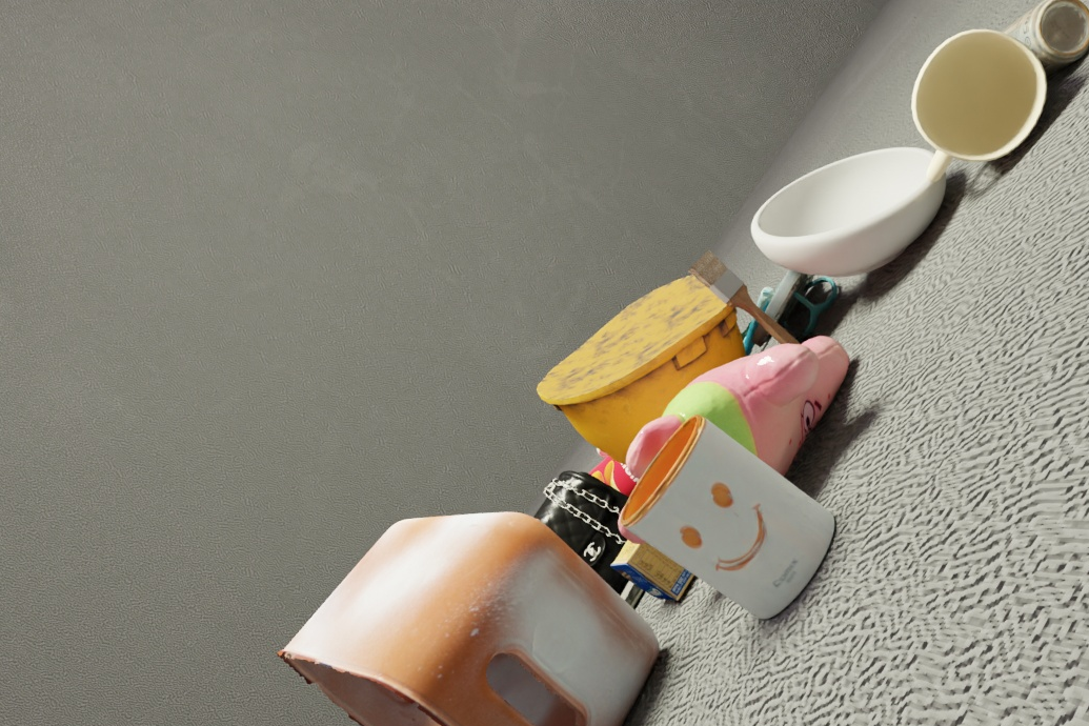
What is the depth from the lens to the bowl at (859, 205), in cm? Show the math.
Edge pixels: (763, 254), (943, 178)
Actual size parallel to the image plane ~ 17.7 cm
Size in the image = sqrt((943 - 763)**2 + (254 - 178)**2) = 195 px
Focal length ~ 970 px
Depth = focal length * actual size / size in the image = 970 * 17.7 / 195 = 88.0 cm
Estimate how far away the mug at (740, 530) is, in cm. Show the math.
Edge pixels: (647, 466), (816, 572)
Actual size parallel to the image plane ~ 12.2 cm
Size in the image = sqrt((816 - 647)**2 + (572 - 466)**2) = 199 px
Depth = focal length * actual size / size in the image = 970 * 12.2 / 199 = 59.5 cm
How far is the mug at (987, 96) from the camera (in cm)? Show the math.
Edge pixels: (978, 29), (978, 161)
Actual size parallel to the image plane ~ 10.6 cm
Size in the image = 161 - 29 = 132 px
Depth = focal length * actual size / size in the image = 970 * 10.6 / 132 = 77.9 cm
